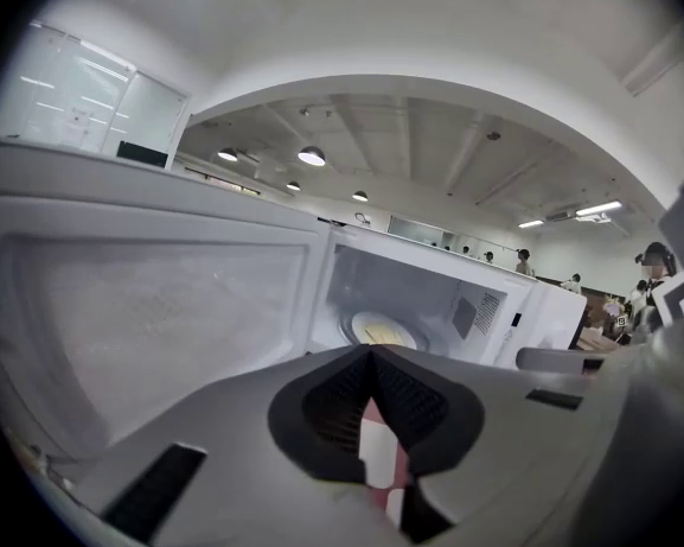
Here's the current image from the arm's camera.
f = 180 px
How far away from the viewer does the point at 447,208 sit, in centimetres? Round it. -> Approx. 409 cm
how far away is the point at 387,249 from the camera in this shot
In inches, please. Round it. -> Approx. 10 in
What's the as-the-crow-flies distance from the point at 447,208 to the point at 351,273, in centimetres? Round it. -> Approx. 485 cm
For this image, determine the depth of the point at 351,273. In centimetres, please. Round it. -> Approx. 51 cm
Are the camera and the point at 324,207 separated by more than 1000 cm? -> No
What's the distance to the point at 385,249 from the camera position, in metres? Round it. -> Approx. 0.25 m
